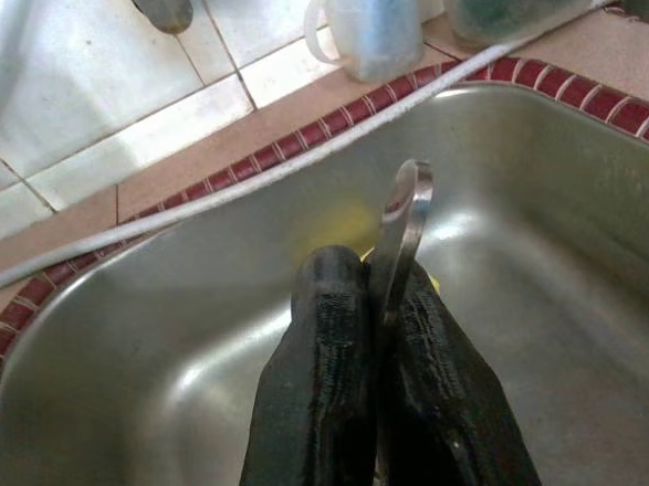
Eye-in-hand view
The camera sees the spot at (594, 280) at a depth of 32 centimeters.
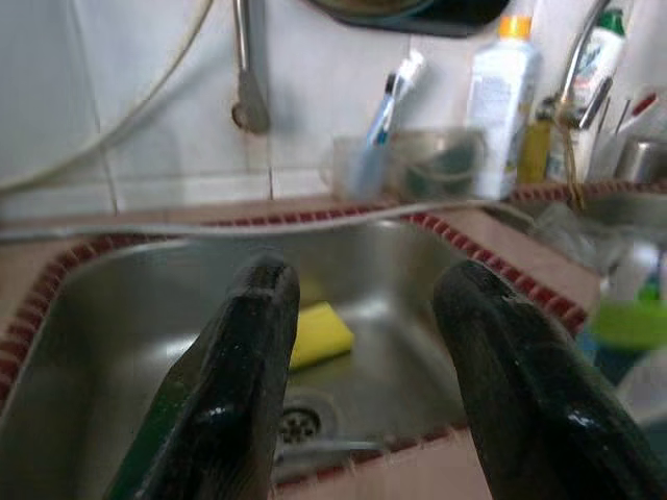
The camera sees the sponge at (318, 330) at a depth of 52 centimeters.
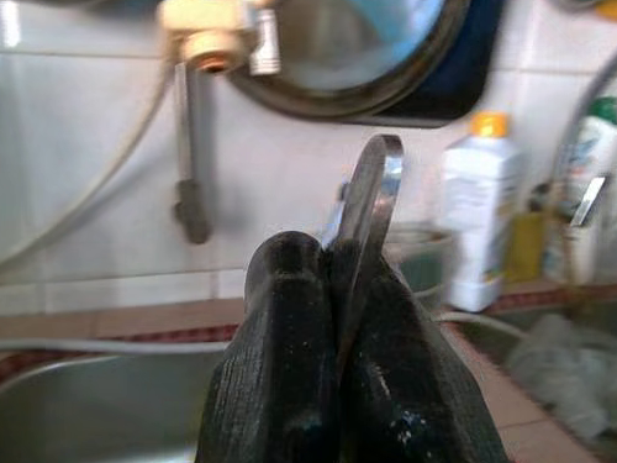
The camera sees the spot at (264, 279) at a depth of 8 centimeters.
